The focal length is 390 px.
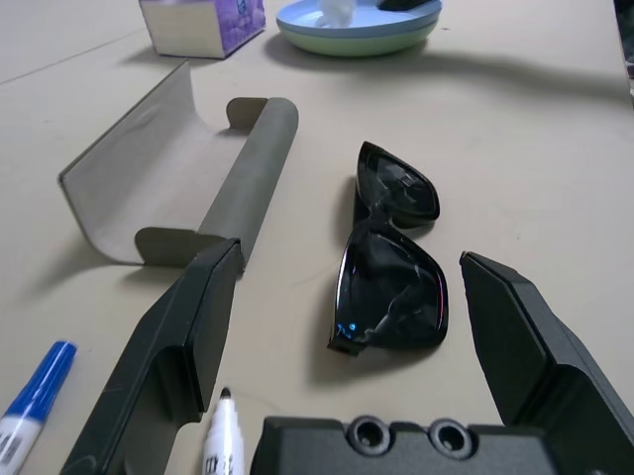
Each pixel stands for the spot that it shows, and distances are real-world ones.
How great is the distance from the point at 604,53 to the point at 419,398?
42.8 cm

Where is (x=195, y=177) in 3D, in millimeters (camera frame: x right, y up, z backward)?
(-80, 41, -271)

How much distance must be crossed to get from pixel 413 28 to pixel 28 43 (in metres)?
0.547

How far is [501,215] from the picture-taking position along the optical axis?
220 mm

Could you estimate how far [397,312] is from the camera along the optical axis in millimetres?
164

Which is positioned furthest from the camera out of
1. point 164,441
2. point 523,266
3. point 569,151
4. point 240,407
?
point 569,151

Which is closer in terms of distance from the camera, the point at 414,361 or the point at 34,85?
the point at 414,361

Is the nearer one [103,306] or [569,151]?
[103,306]

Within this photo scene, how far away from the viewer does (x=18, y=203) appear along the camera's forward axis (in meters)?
0.268

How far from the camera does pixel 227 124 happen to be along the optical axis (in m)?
0.328

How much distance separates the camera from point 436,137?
289mm

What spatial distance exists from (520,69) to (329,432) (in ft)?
1.380

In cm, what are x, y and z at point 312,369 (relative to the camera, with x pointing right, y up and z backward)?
(0.0, -5.4, -15.9)

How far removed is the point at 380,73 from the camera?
1.283ft

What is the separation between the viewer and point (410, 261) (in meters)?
0.182

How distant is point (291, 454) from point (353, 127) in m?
0.286

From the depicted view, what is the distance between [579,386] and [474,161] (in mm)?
214

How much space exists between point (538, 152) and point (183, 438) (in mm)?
271

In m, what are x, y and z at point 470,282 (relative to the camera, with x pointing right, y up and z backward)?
(0.047, -0.014, -0.116)

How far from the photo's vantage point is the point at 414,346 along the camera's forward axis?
0.518ft

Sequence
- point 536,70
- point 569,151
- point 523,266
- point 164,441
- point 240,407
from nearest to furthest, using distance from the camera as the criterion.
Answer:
point 164,441 < point 240,407 < point 523,266 < point 569,151 < point 536,70

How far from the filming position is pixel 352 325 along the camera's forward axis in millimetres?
156

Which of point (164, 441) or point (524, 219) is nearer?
point (164, 441)
